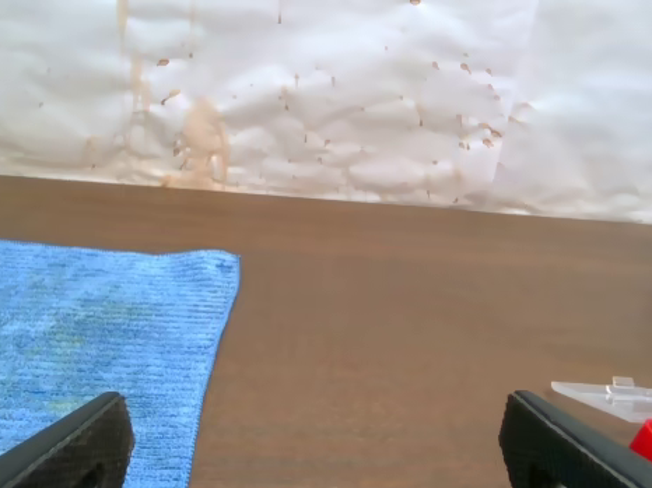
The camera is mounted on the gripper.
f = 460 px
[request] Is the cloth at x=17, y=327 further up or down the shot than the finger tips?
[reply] up
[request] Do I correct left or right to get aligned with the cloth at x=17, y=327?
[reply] left
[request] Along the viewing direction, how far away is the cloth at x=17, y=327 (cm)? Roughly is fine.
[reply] 35 centimetres
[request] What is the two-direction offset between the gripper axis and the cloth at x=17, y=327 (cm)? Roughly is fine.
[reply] left: 24 centimetres; down: 13 centimetres
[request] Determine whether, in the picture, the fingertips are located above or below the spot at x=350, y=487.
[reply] above
